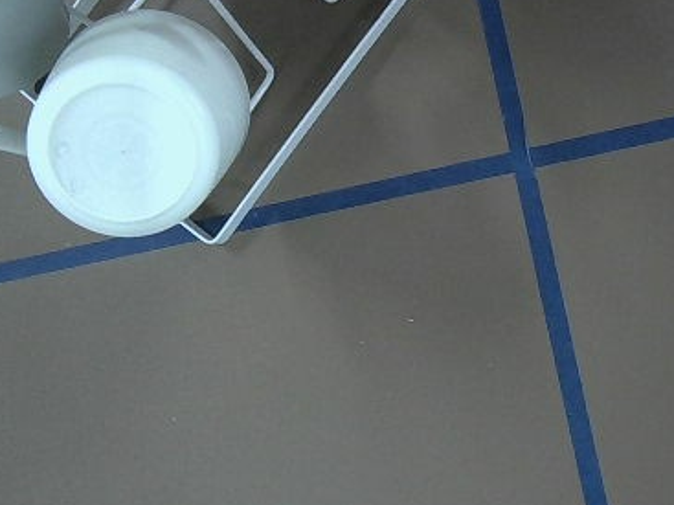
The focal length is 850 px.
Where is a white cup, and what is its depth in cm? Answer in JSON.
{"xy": [144, 107], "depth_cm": 25.6}
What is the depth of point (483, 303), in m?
0.399
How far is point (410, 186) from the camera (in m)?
0.406
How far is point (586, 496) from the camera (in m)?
0.391
